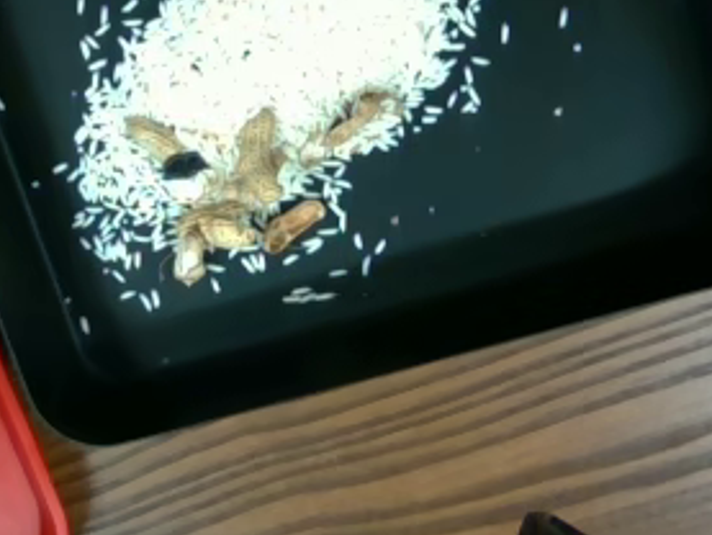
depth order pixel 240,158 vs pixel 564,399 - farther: pixel 564,399
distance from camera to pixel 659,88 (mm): 306
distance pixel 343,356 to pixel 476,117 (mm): 96
